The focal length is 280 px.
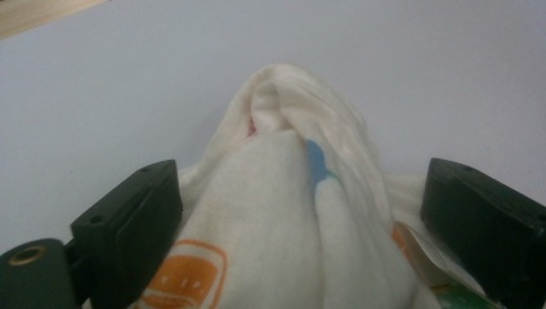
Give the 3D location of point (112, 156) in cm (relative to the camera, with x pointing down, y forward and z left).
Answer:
(0.1, 12.8, 7.4)

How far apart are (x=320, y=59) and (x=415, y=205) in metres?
0.104

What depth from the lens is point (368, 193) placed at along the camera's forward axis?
9.0 centimetres

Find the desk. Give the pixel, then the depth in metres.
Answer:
(95, 83), 0.153 metres

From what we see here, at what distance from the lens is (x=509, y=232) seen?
6.1cm

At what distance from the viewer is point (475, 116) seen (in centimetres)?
14.5

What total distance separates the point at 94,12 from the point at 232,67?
112 mm

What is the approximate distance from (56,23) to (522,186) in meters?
0.277

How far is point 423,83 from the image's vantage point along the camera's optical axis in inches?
6.22

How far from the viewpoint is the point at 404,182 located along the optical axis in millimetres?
104

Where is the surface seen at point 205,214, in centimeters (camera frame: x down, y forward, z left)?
(1.7, 8.0, 2.0)

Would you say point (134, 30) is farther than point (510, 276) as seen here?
Yes

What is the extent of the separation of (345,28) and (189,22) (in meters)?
0.104

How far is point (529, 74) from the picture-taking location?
0.537ft

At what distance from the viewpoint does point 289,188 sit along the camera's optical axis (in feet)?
0.271

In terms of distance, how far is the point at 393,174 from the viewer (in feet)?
0.363

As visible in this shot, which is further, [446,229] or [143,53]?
[143,53]

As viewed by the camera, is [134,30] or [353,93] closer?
[353,93]

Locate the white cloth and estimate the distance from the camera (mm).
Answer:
(283, 213), 78 mm
